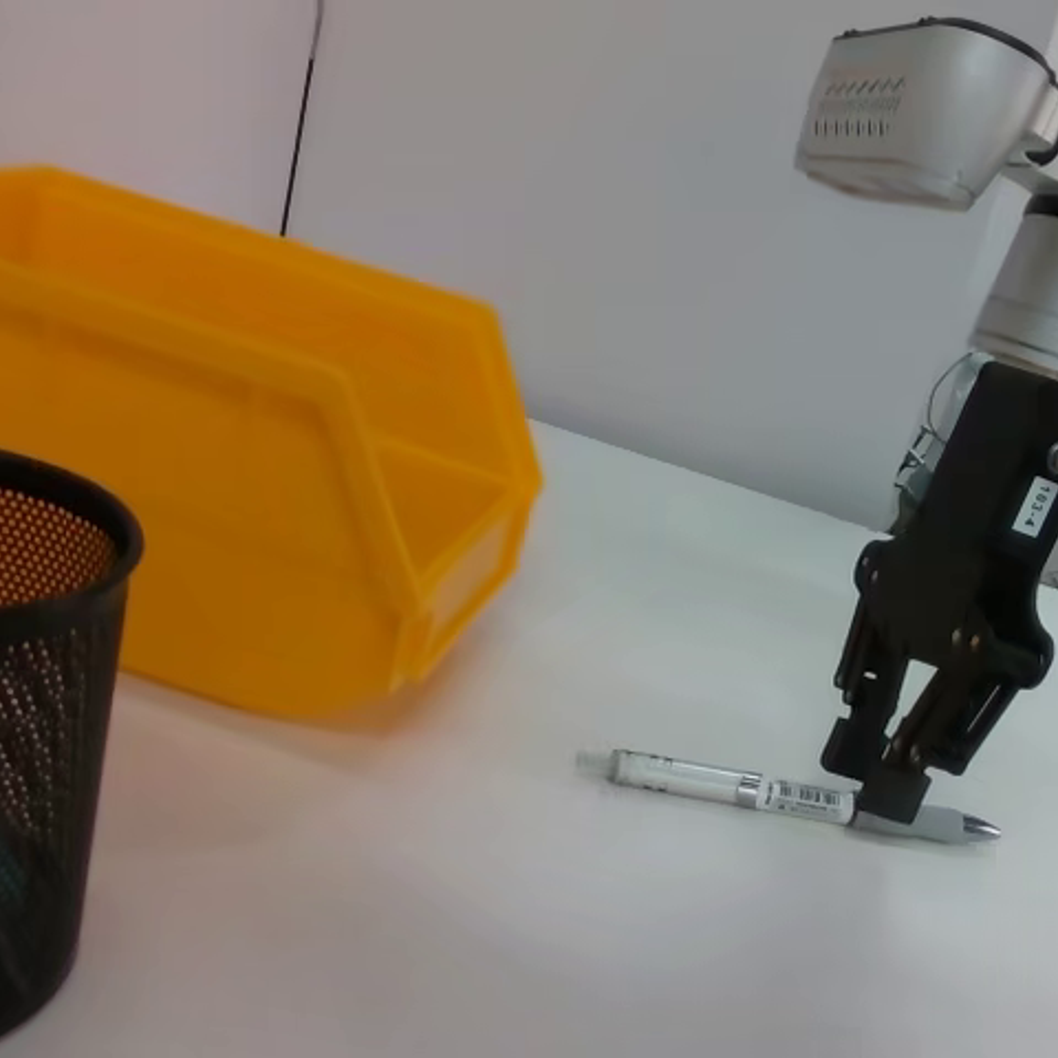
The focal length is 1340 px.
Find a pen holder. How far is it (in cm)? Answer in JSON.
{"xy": [14, 730], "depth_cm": 25.6}
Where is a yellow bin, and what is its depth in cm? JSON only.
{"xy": [225, 483], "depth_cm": 38.3}
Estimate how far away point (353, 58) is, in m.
0.784
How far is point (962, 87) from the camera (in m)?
0.337
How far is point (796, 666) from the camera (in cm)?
55.9
